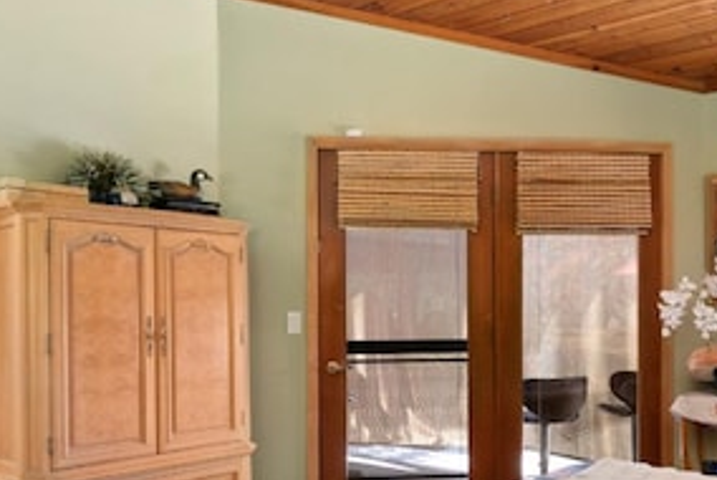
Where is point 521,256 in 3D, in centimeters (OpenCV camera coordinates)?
(87, 9, 424)

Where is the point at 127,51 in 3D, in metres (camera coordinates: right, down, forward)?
(-1.00, -0.81, 3.73)

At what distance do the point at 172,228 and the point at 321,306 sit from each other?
3.27 ft

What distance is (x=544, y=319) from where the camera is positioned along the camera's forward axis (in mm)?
4250

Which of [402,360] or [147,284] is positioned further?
[402,360]

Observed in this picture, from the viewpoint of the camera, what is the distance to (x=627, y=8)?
3797mm

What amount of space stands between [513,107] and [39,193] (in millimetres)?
2464

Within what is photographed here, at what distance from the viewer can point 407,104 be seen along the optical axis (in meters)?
4.26

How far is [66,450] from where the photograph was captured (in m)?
2.96

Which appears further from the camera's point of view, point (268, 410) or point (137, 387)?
point (268, 410)

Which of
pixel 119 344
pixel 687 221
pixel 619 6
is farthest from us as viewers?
pixel 687 221

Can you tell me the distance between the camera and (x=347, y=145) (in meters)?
4.16

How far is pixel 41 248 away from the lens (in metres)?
2.97

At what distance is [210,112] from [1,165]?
1062 millimetres

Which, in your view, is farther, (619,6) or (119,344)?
(619,6)

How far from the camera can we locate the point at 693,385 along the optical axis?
4.31 meters

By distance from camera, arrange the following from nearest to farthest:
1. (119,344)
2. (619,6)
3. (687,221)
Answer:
1. (119,344)
2. (619,6)
3. (687,221)

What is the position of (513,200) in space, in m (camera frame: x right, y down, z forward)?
(0.83, -0.20, 4.27)

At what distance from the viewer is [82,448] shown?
300 cm

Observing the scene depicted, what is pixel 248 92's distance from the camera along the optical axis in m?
4.14

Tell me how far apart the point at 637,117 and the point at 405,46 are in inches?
54.9

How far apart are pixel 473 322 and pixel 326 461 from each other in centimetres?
103

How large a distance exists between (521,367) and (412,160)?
1.22 meters
